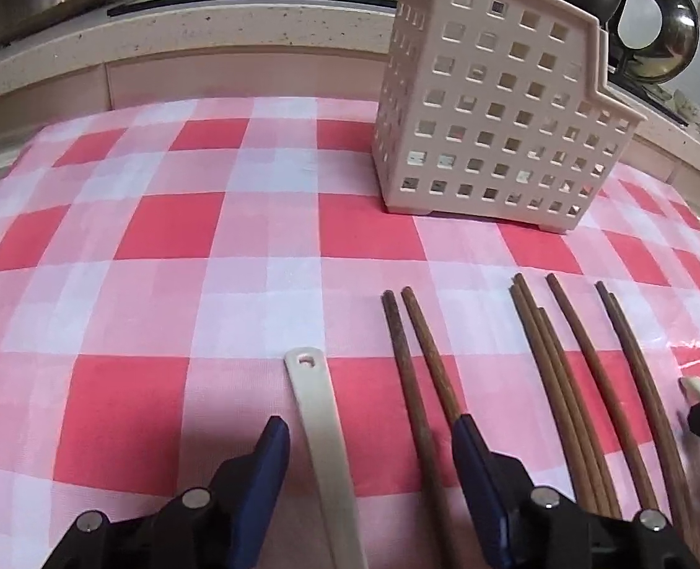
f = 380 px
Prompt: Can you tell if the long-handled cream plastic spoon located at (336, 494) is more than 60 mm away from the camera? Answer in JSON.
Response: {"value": true}

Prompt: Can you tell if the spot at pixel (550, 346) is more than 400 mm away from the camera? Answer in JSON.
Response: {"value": false}

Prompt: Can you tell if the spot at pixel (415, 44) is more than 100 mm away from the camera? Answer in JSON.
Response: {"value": true}

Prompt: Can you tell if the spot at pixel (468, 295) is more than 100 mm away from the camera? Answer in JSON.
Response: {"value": true}

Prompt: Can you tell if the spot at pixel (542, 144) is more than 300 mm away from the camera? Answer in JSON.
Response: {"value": false}

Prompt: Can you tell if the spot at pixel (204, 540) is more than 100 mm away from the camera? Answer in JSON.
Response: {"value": false}

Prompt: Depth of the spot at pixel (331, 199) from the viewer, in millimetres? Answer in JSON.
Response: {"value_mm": 227}

